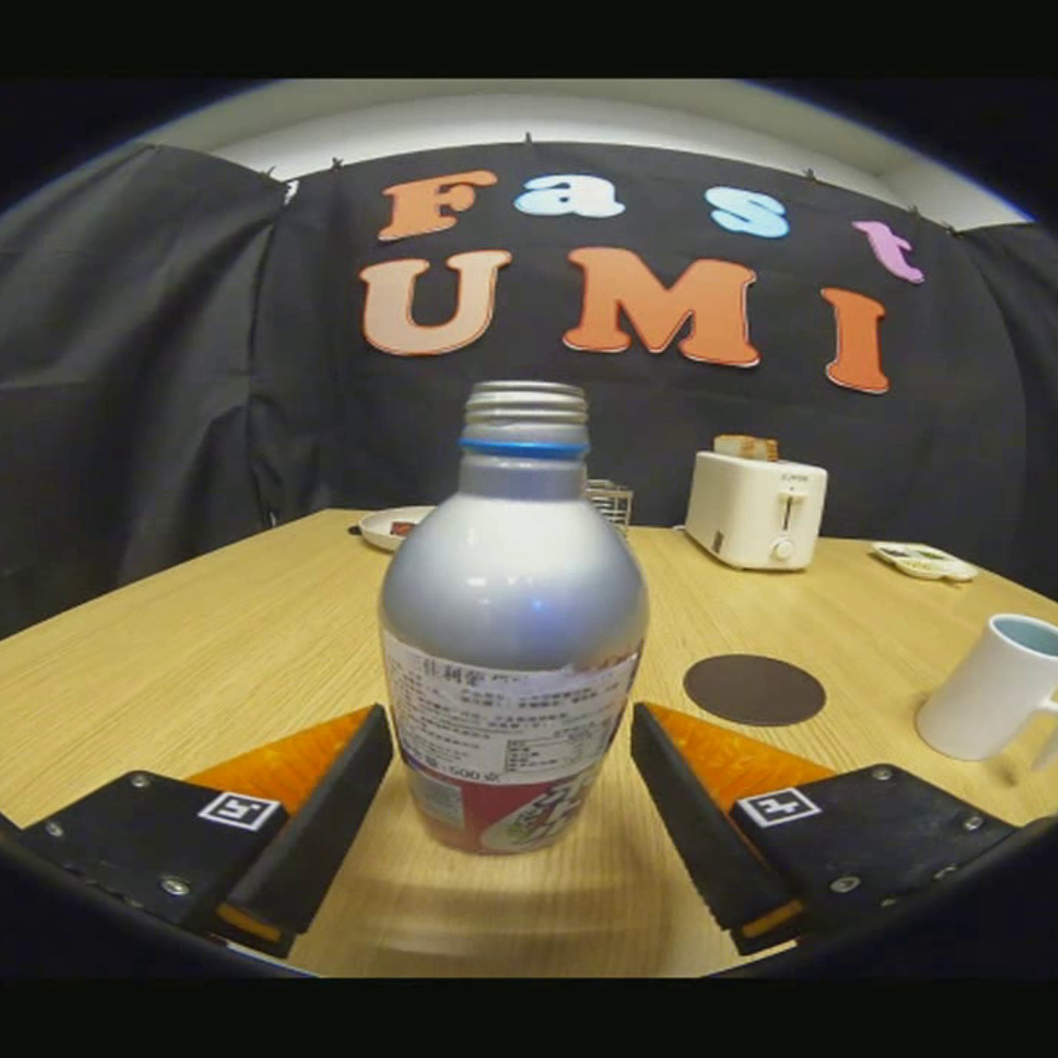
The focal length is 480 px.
Of the right or left border of the picture, which does the toaster sit nearer to?
A) right B) left
A) right
A robot ignoring depth compares the image sizes of the toaster and the bottle seen at 515,592. Would it underestimate or overestimate the true size of the bottle seen at 515,592 relative to the toaster?
A) overestimate B) underestimate
A) overestimate
To guard the bottle seen at 515,592 against a sideways collision with the toaster, on which side of the bottle seen at 515,592 should a bumper go, right or left?
A) left B) right
B) right
Stretching a string straight from the camera to each, which of the bottle seen at 515,592 or the toaster needs more string?
A) the toaster B) the bottle
A) the toaster
